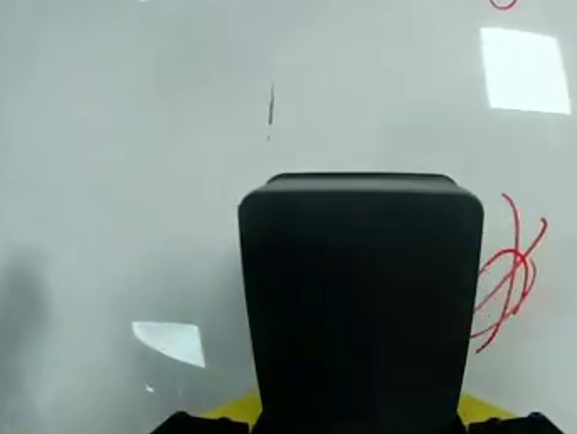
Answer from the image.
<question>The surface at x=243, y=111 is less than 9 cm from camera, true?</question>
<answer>No</answer>
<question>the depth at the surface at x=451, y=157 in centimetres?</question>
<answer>Close to 12.2 cm.</answer>
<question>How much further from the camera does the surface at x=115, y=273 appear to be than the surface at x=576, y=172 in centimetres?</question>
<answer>About 5.1 cm further away.</answer>
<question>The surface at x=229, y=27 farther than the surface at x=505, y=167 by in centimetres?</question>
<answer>by 2.5 cm</answer>
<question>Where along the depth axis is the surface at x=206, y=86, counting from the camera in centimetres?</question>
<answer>14.4 cm, roughly.</answer>
